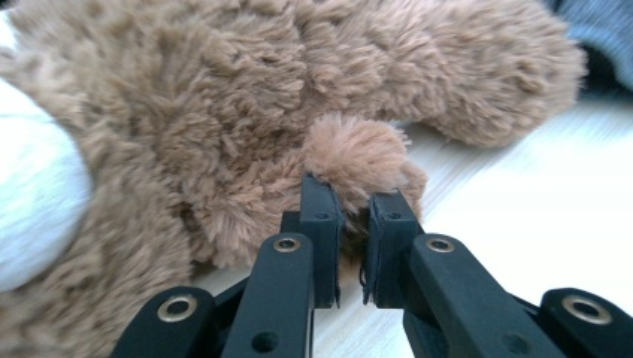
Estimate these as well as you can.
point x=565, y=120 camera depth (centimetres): 20.2
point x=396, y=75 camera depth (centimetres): 15.1
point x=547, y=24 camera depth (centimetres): 15.6
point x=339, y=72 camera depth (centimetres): 13.2
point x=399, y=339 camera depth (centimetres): 13.3
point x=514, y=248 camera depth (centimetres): 15.5
